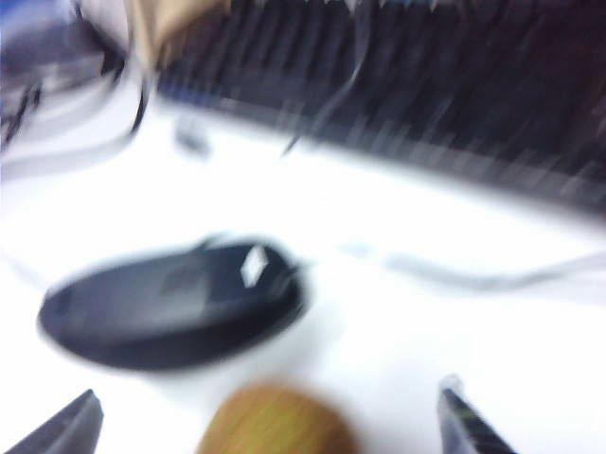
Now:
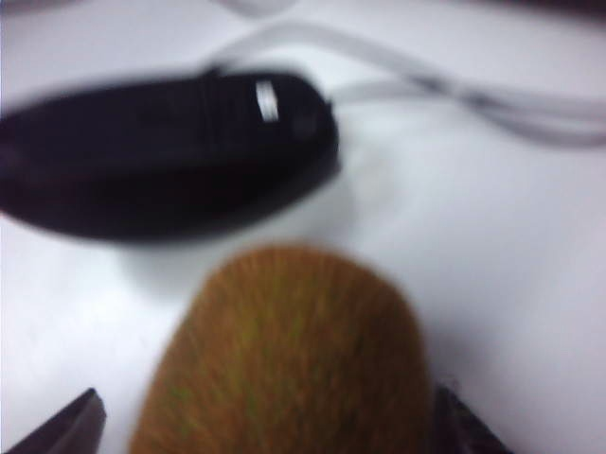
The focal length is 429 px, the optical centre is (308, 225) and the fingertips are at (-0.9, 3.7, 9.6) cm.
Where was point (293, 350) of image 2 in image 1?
out of view
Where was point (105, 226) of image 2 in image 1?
[142, 364]
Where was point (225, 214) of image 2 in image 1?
[226, 349]
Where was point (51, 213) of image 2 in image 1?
[104, 356]
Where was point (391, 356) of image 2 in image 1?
out of view
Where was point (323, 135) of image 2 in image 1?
[291, 292]
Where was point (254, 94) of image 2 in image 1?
[237, 263]
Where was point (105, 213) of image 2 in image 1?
[142, 355]
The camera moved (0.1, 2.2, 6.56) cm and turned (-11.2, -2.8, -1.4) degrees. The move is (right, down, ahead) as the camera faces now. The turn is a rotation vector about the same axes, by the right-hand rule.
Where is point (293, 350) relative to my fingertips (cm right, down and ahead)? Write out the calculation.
In image 1: out of view, so can't triangulate
Depth by eye: about 7.0 cm
Right of the camera = (x - centre x) * depth / focal length = (293 - 308) * 7.0 / 429 = -0.2 cm
Down from the camera = (y - centre y) * depth / focal length = (350 - 225) * 7.0 / 429 = 2.0 cm
From the fingertips = (right, down, depth) - fingertips = (-0.2, 2.0, 7.0) - (-0.9, 3.7, 9.6) = (0.7, -1.7, -2.6) cm
If I closed now, would that point be between the fingertips? no
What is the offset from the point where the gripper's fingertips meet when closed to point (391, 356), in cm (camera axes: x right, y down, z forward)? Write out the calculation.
In image 1: out of view, so can't triangulate
Depth by eye: about 7.8 cm
Right of the camera = (x - centre x) * depth / focal length = (391 - 308) * 7.8 / 429 = 1.5 cm
Down from the camera = (y - centre y) * depth / focal length = (356 - 225) * 7.8 / 429 = 2.4 cm
From the fingertips = (right, down, depth) - fingertips = (1.5, 2.4, 7.8) - (-0.9, 3.7, 9.6) = (2.4, -1.3, -1.8) cm
If I closed now, would that point be between the fingertips? no
